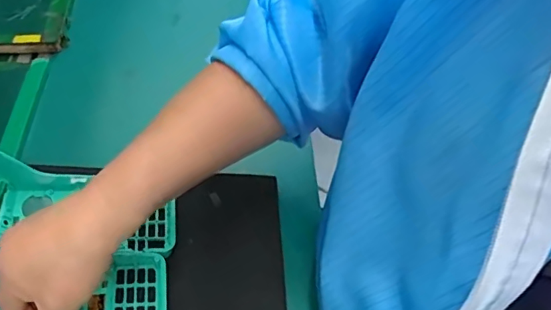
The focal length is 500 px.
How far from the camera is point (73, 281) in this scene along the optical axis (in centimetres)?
30.5

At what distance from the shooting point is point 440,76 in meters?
0.28

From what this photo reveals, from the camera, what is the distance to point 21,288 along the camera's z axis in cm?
29.7

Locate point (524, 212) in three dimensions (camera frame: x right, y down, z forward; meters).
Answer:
(0.081, 0.019, 0.192)

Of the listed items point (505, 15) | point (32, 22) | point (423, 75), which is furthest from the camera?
point (32, 22)

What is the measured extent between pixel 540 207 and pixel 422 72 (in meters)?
0.12

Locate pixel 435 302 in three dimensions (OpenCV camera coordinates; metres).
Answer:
(0.070, 0.067, 0.252)

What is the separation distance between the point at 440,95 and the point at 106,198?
203 millimetres

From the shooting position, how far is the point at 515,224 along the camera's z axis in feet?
0.64

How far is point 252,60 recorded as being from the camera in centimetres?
34.7

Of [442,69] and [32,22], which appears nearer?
[442,69]

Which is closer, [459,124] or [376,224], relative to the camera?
[459,124]

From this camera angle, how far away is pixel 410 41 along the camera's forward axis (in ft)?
0.92

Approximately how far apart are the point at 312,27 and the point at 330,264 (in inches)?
6.25

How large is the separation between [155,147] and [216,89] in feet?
0.20

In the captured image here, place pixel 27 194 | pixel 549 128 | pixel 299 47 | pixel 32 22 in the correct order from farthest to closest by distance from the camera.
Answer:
pixel 32 22 > pixel 27 194 > pixel 299 47 > pixel 549 128

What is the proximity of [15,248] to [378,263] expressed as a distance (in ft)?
0.73

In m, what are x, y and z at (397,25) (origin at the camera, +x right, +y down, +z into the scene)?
(0.060, -0.068, 0.279)

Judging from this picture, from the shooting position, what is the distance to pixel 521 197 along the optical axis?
192mm

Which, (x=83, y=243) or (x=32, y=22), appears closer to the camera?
(x=83, y=243)

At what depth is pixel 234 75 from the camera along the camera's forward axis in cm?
35.2

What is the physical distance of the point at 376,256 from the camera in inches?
12.15

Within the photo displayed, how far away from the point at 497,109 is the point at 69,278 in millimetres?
254
